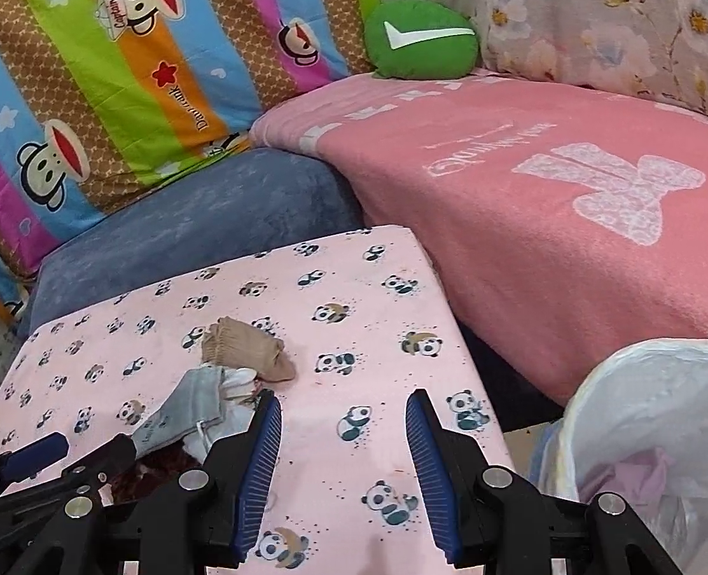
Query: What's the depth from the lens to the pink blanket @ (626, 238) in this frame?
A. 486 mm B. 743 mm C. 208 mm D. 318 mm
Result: D.
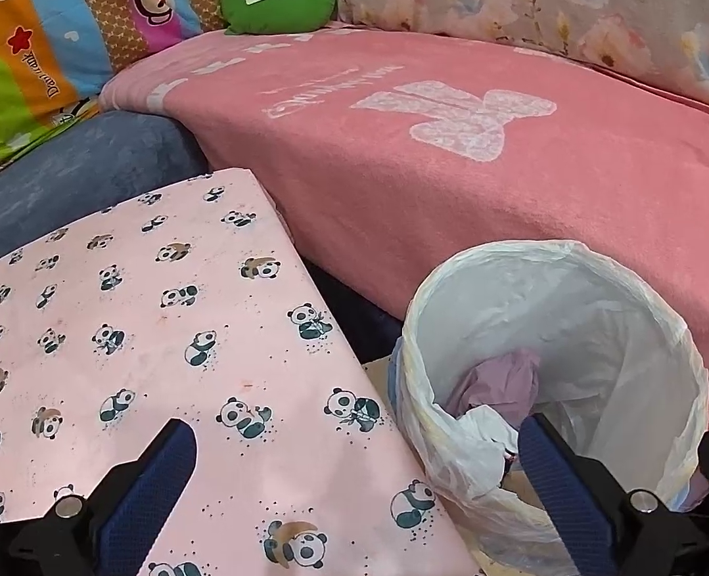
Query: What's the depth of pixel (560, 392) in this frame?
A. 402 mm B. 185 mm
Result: A.
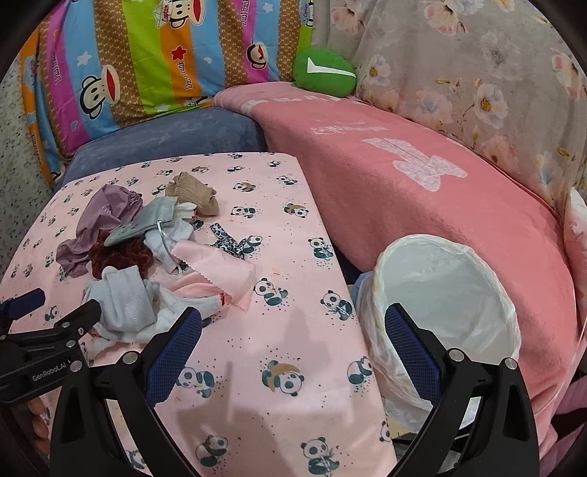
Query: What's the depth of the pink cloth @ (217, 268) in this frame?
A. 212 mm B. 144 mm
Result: A.
